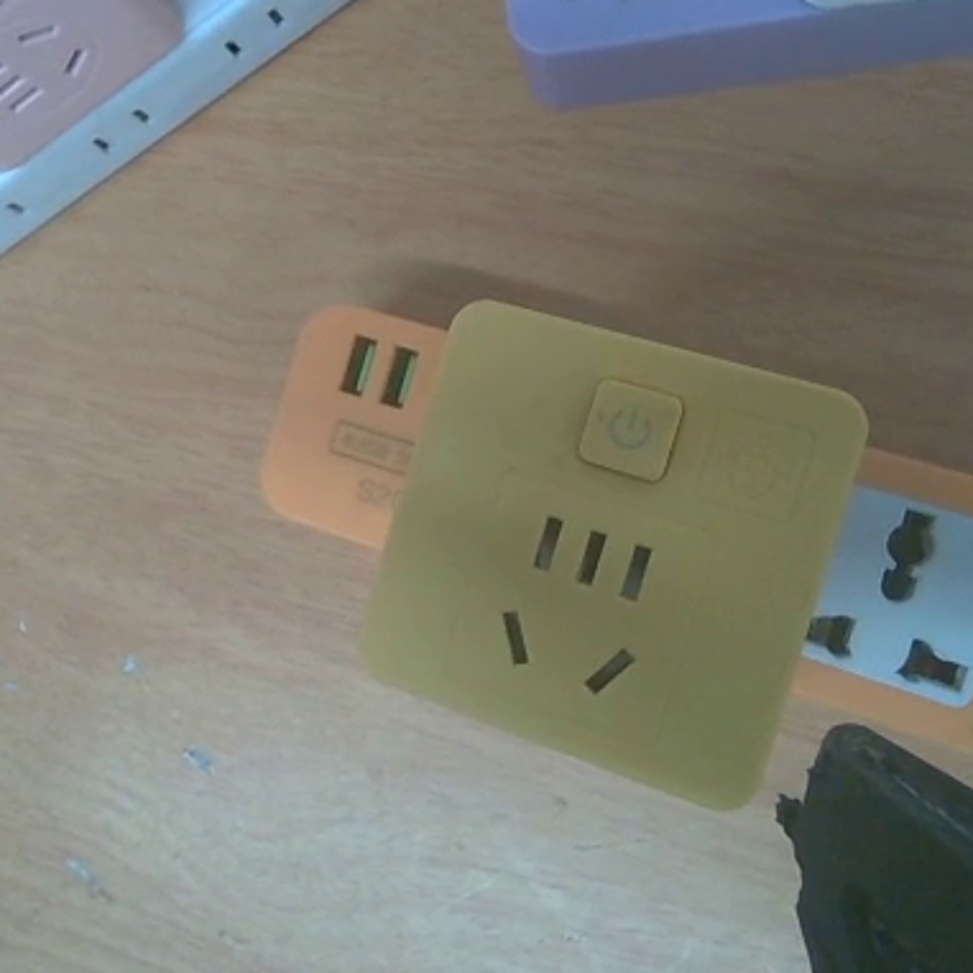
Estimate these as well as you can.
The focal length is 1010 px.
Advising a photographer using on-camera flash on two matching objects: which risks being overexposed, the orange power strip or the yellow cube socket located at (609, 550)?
The yellow cube socket
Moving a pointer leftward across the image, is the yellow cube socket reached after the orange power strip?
No
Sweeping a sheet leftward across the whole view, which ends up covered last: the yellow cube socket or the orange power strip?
The orange power strip
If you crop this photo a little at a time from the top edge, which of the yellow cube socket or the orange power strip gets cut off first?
The orange power strip
